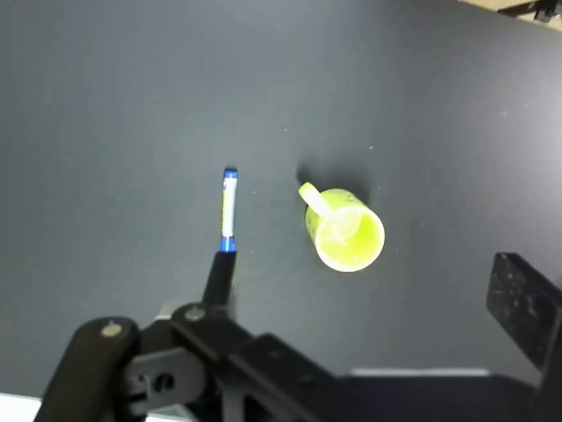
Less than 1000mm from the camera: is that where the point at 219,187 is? Yes.
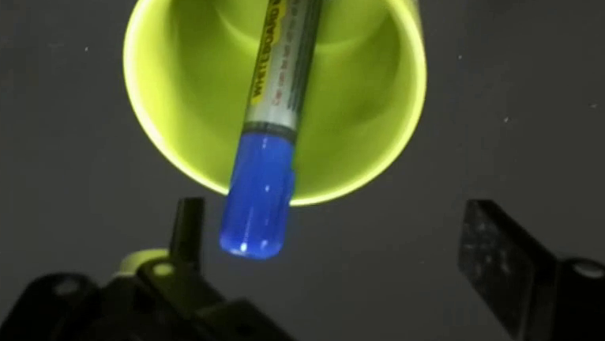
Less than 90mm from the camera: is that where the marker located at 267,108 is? No.
